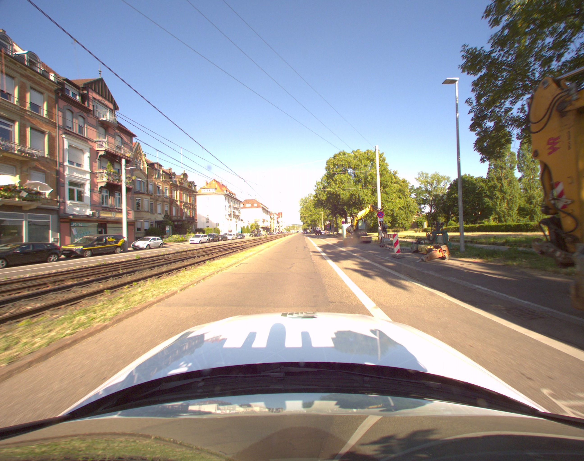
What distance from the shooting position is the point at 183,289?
5.79 metres

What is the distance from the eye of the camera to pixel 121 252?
2239 centimetres

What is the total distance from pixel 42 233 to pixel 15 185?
4916 mm

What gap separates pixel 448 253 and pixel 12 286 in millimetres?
16058

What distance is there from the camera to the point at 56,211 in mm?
20124

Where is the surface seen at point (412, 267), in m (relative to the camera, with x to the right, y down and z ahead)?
(4.66, 1.51, 8.73)

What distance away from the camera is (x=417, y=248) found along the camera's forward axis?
12363 mm

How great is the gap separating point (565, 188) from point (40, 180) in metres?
31.7

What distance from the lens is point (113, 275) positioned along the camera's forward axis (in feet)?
24.6

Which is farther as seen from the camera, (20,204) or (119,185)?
(119,185)

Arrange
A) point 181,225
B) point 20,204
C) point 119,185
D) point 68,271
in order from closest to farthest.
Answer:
point 68,271
point 20,204
point 119,185
point 181,225

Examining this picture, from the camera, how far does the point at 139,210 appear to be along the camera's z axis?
139 ft

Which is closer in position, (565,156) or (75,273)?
(565,156)

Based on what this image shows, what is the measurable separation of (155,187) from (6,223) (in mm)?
27984

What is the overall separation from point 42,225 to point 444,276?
96.9ft

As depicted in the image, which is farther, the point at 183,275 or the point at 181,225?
the point at 181,225

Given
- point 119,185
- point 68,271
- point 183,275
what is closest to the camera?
point 183,275

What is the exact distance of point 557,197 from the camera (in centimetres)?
468

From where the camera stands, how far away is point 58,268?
12.0 meters

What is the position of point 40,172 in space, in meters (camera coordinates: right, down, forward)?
(-22.18, -4.90, 18.96)

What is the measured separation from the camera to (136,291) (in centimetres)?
558

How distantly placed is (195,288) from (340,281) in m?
4.18

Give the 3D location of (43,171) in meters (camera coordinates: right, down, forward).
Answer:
(-22.21, -5.02, 19.23)
